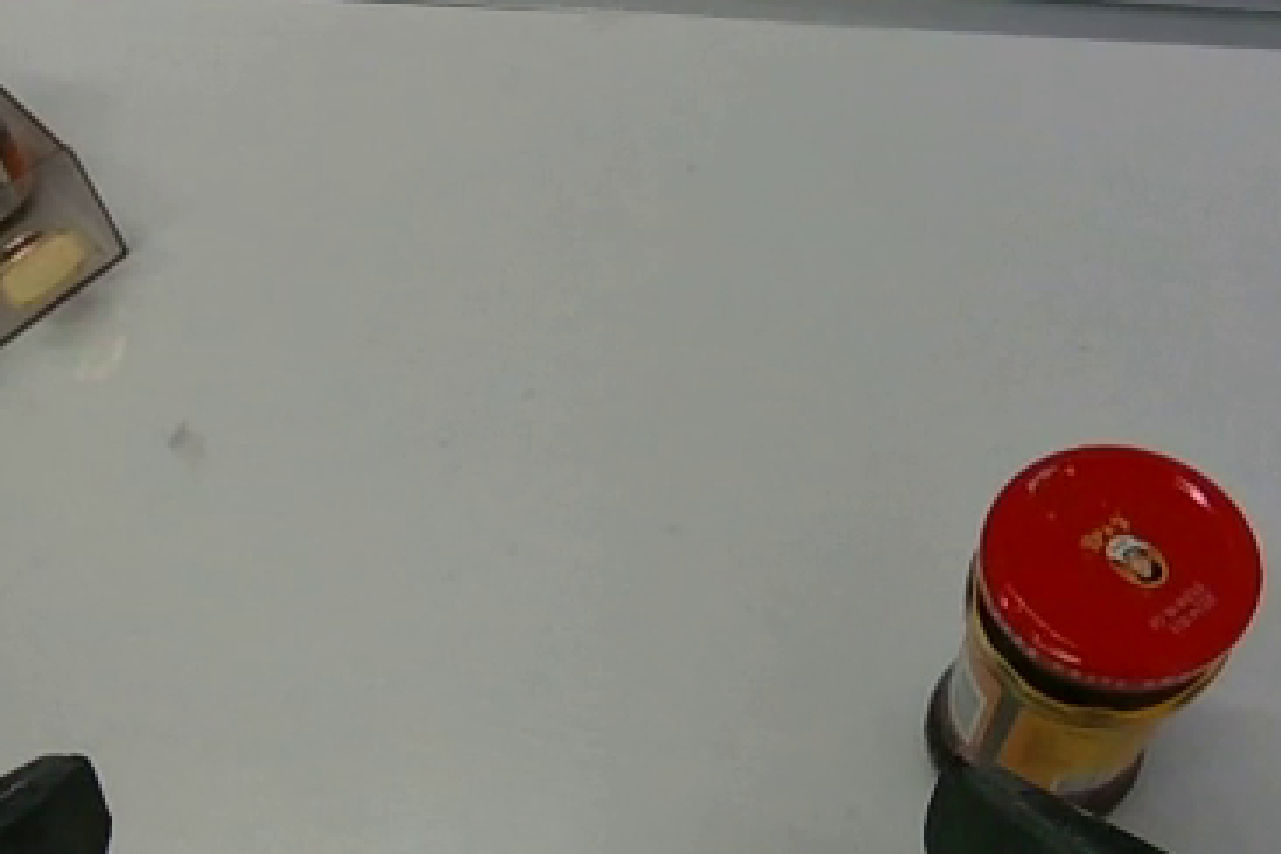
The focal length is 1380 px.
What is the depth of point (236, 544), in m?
0.533
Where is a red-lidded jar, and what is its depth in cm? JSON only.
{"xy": [1121, 565], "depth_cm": 33.3}
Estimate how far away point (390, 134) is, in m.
0.622
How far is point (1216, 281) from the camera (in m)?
0.524
